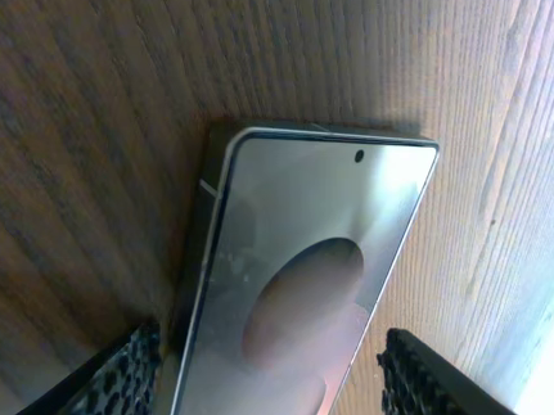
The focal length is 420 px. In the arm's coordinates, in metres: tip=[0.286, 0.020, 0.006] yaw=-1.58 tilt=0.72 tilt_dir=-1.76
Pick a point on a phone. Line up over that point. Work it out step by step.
Phone: pixel (312, 186)
Spot straight below the gripper: (238, 316)
Error right in the image: about 0.022 m
Error up in the image: about 0.029 m
Image right, in the arm's axes = (cos(yaw), sin(yaw)) = (cos(-1.58), sin(-1.58)) = (-0.009, -1.000)
Image up, in the arm's axes = (-sin(yaw), cos(yaw)) = (1.000, -0.009)
Move = error right * image right + error up * image up = 0.022 * (-0.009, -1.000) + 0.029 * (1.000, -0.009) = (0.029, -0.022) m
New position = tip + move = (0.286, 0.020) + (0.029, -0.022) = (0.315, -0.002) m
Distance to move = sqrt(0.029^2 + (-0.022)^2) = 0.036 m
Lined up already (within 0.02 m)? 0.036 >= 0.02, so no
